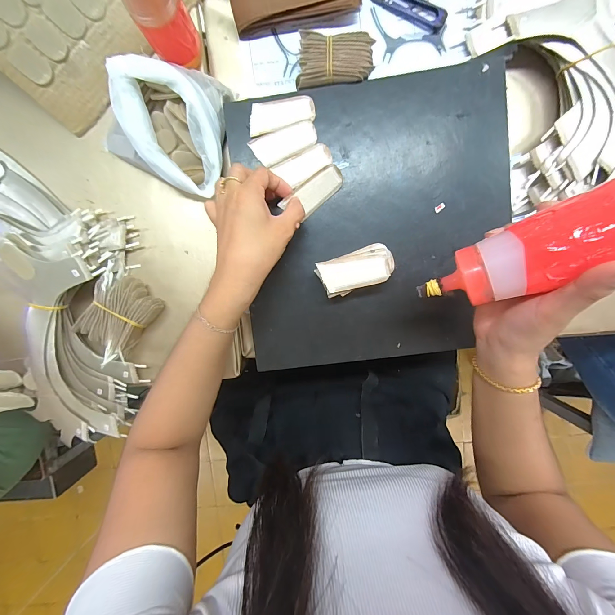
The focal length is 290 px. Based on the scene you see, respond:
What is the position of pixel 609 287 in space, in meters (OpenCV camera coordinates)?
(0.183, -0.012, 0.176)

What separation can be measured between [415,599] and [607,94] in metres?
0.456

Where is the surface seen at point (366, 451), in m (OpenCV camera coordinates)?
(0.075, 0.182, 0.367)

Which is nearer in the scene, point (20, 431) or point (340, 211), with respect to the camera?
point (340, 211)

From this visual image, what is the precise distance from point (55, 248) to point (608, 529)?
182.5 cm

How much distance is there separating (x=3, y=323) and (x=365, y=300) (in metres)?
0.462

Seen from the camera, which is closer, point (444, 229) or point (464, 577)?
point (464, 577)

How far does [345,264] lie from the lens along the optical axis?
298 mm

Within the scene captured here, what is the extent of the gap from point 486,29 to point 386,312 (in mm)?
316

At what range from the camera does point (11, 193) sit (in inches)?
13.61

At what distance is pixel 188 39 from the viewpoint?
296mm

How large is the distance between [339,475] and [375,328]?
0.154 m

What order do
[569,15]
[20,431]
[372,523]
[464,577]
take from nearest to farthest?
[464,577] → [372,523] → [569,15] → [20,431]

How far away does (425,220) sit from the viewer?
321 mm

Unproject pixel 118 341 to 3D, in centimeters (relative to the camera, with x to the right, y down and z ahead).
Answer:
(-21.5, 3.9, 33.1)

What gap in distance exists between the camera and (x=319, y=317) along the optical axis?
340 mm

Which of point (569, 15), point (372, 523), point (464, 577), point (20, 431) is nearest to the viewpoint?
point (464, 577)

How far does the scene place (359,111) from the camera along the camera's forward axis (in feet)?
1.024

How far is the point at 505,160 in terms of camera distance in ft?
1.019

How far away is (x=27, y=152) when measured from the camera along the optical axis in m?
0.343

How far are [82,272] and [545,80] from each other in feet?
1.792

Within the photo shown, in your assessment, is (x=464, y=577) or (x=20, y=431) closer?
(x=464, y=577)

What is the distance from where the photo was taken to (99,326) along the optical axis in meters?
0.332
